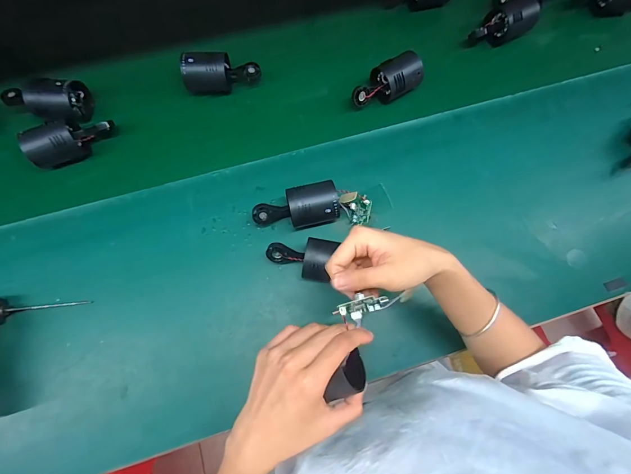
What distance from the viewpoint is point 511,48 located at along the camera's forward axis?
732 millimetres

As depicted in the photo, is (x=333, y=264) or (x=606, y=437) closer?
(x=606, y=437)

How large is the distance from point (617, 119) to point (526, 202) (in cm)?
26.7

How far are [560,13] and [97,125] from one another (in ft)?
2.87

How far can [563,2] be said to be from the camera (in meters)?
0.62

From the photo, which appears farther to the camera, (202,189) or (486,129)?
(486,129)

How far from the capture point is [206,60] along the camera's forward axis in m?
0.49

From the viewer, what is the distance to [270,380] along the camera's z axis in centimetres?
25.9

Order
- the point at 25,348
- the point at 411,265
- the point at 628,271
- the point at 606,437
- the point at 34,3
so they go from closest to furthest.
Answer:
the point at 606,437, the point at 411,265, the point at 25,348, the point at 628,271, the point at 34,3

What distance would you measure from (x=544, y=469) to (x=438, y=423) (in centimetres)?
7.2

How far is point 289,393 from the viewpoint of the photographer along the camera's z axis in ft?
0.81

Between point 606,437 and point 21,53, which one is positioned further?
point 21,53

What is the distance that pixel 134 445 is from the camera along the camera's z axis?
0.37m

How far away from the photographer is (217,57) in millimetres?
490

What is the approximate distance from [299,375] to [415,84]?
47.4 cm

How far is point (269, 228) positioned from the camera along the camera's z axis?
1.515ft

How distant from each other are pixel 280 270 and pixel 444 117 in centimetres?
36.5

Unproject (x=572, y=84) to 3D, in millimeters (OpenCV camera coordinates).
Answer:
(454, -270, 567)

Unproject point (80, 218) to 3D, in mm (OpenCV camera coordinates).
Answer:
(-341, -27, 466)

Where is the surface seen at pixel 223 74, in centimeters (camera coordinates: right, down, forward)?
(-14.1, -24.9, 49.3)

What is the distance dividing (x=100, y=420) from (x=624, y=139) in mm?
875

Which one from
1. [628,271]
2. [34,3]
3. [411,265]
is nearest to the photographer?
[411,265]

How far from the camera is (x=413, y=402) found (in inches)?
11.86
